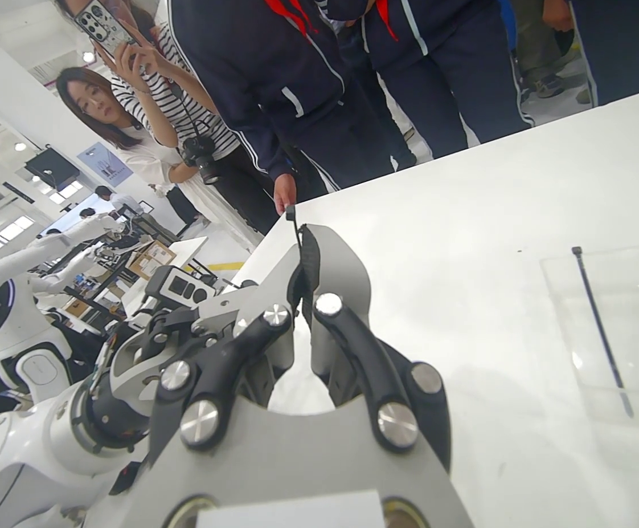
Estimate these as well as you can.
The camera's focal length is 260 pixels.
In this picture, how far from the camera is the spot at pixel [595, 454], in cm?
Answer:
about 14.9 cm
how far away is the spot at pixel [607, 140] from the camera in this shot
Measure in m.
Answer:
about 0.251 m
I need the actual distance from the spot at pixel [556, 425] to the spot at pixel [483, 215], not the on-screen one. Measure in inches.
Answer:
about 8.2 in
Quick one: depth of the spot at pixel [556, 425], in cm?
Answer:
about 16.6 cm
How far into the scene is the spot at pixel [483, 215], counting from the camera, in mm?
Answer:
about 295 mm
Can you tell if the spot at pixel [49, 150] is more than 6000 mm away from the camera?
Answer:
no
